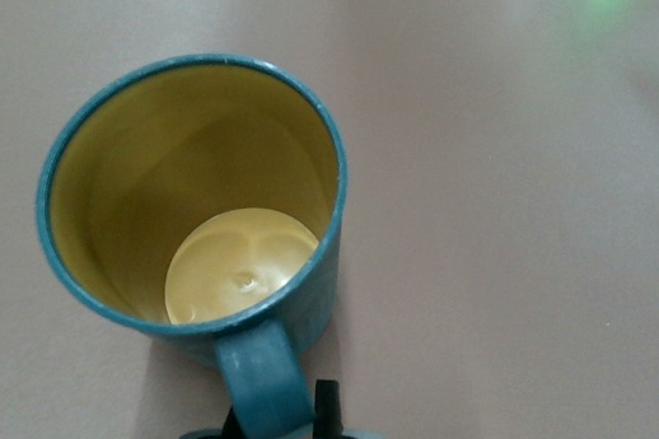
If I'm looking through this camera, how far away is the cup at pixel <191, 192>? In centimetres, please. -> 18.3 cm
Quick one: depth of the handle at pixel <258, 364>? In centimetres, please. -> 11.2 cm
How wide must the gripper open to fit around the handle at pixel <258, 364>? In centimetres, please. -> 1.7 cm
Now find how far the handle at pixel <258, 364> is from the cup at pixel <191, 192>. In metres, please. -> 0.090 m
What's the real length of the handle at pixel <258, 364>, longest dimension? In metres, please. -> 0.026 m
